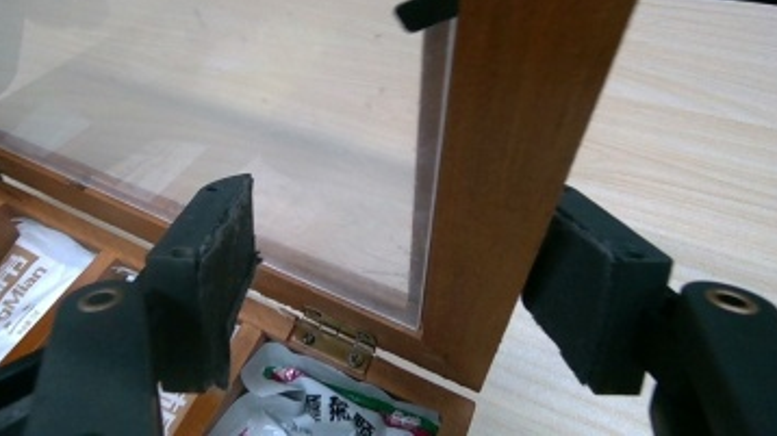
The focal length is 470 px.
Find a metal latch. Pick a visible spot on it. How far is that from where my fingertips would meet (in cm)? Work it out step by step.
Where the fingertips would meet: at (377, 202), depth ≈ 11.2 cm
Metal latch: at (341, 343), depth ≈ 13.9 cm
Forward = object depth - fingertip depth = 13.9 - 11.2 = 2.7 cm
Right of the fingertips ≈ -0.8 cm
Down from the fingertips ≈ 4.3 cm
Total distance = sqrt(forward^2 + right^2 + down^2) = sqrt(2.7^2 + (-0.8)^2 + 4.3^2) = 5.1 cm
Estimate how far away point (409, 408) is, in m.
0.13
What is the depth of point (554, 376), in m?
0.18
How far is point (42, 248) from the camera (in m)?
0.19
